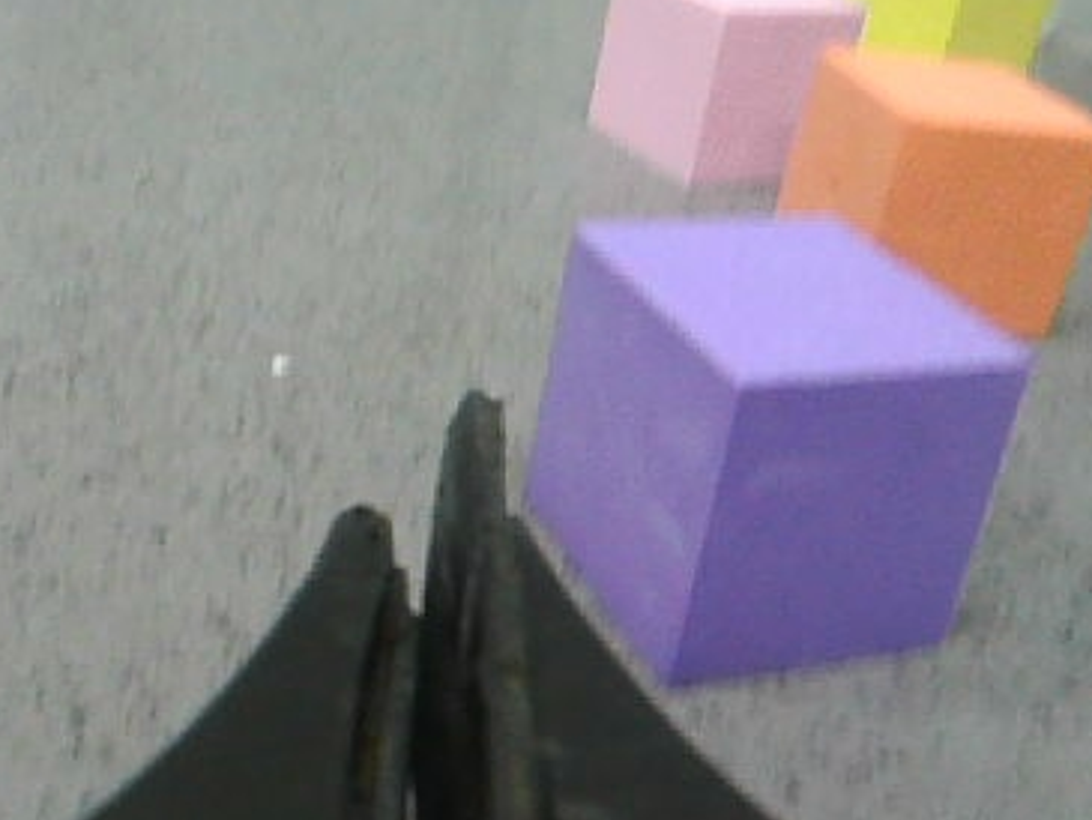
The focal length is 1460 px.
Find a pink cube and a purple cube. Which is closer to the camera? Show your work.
Pink cube: pixel (713, 37), depth ≈ 46.9 cm
Purple cube: pixel (773, 429), depth ≈ 23.3 cm
Depths: 23.3 < 46.9
Closer to the camera: purple cube
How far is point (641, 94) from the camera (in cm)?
50.5
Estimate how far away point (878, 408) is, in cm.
24.0
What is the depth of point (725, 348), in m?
0.237
